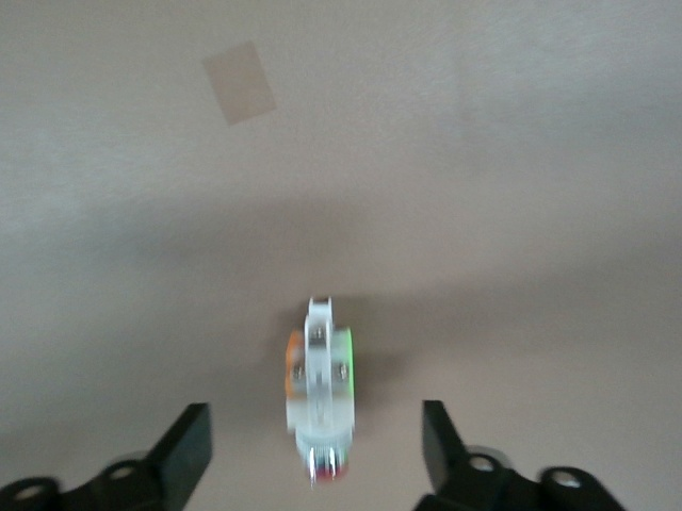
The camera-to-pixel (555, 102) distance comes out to 180 millimetres.
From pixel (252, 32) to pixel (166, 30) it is 35 millimetres.
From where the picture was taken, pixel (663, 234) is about 196 millimetres away.
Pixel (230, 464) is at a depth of 223 millimetres.
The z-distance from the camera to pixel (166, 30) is 170 millimetres.
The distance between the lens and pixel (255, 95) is 177 millimetres.
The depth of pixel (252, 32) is 171 millimetres.
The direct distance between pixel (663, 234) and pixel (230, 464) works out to 249 millimetres.
